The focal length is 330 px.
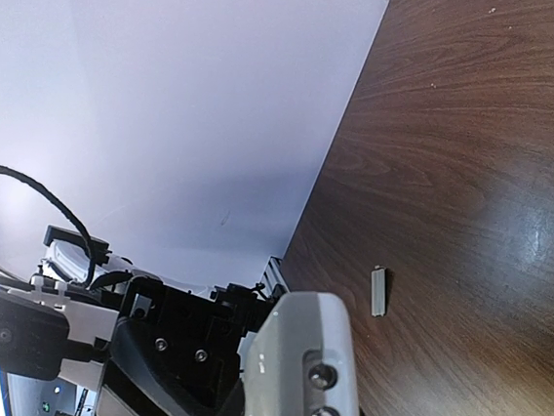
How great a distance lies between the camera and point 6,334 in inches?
4.14

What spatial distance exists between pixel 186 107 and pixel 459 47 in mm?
528

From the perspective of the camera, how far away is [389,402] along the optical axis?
29.5 centimetres

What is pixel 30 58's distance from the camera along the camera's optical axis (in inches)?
21.68

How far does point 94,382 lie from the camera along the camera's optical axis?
144mm

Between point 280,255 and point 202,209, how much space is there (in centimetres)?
21.8

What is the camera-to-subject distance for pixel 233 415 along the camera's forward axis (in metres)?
0.06

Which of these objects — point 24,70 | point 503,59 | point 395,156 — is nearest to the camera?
point 503,59

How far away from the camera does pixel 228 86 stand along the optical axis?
668mm

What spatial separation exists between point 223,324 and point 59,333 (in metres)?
0.09

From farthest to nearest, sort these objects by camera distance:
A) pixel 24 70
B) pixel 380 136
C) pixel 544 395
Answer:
pixel 24 70 → pixel 380 136 → pixel 544 395

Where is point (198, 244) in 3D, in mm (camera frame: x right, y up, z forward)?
(-182, -84, 752)

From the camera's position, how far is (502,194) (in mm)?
257

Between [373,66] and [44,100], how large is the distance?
2.339 feet

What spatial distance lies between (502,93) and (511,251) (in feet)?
0.57

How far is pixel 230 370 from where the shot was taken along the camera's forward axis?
154 mm

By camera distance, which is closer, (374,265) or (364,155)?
(374,265)

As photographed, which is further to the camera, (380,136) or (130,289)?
(380,136)

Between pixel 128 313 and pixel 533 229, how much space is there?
11.84 inches

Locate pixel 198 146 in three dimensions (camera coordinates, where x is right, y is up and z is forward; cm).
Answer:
(-16.8, 13.0, 68.8)

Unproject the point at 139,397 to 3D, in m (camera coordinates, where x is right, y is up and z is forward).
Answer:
(-0.065, -0.088, 0.129)

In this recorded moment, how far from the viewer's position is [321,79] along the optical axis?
0.70 metres

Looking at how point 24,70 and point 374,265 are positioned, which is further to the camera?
point 24,70
